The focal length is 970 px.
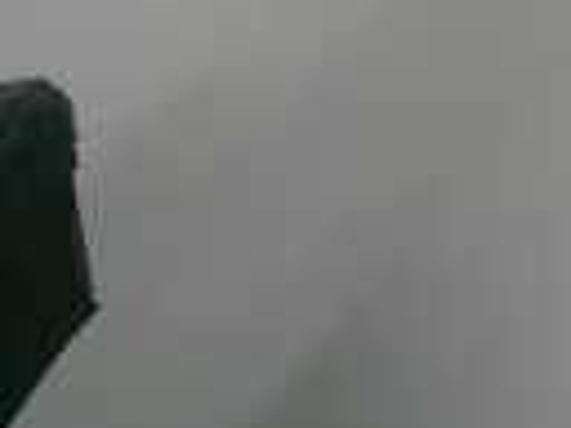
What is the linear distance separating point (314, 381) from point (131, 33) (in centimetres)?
5.7

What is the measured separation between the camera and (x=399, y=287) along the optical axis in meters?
0.127

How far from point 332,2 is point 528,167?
3.9cm

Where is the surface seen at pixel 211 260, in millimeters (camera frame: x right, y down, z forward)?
(-9, 6, 132)

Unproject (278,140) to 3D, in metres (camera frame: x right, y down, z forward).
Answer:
(0.000, -0.010, 0.137)

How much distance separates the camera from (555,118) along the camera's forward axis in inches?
5.24

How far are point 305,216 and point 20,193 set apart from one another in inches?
2.10

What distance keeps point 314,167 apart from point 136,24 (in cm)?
3.4

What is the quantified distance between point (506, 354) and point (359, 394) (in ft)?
0.063

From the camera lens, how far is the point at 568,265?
12.5 cm

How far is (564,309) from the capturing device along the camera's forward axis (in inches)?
4.84

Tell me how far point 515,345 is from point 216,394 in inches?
1.48

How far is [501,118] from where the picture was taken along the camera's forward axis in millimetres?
134

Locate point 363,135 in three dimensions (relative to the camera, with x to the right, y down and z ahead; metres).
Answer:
(0.011, -0.011, 0.136)

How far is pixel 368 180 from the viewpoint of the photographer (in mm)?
133

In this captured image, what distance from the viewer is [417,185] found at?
0.132m

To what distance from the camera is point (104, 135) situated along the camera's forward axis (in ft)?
0.461

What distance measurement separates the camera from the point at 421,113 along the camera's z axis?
136 mm
